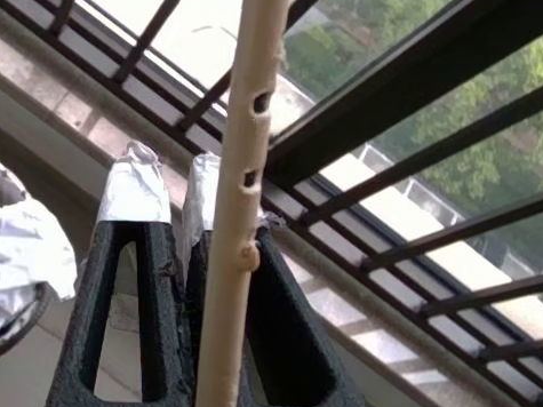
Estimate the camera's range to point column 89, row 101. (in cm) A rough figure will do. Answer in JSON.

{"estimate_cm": 117}

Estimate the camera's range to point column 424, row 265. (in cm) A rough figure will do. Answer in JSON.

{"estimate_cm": 129}

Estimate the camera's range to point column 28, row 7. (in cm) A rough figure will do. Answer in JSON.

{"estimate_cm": 110}

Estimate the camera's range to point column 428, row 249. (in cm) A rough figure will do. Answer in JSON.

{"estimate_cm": 114}

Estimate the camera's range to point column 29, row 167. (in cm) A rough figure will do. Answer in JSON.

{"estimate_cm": 135}

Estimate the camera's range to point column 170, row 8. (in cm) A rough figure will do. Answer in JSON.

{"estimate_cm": 97}

